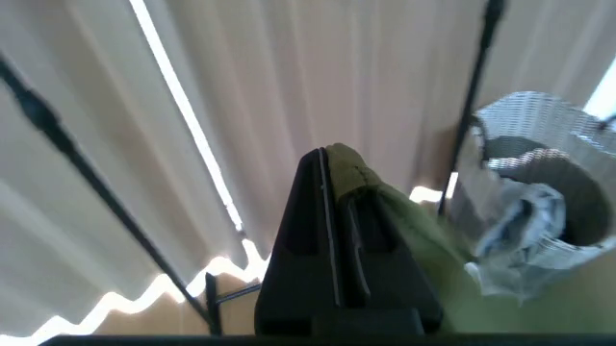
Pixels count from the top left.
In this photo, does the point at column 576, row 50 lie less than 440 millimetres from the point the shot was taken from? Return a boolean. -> False
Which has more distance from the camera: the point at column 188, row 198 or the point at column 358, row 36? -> point at column 188, row 198
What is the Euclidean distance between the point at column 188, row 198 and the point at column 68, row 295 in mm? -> 519
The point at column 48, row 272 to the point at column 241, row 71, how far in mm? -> 810
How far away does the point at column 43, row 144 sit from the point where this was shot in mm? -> 653
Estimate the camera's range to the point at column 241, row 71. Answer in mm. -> 684
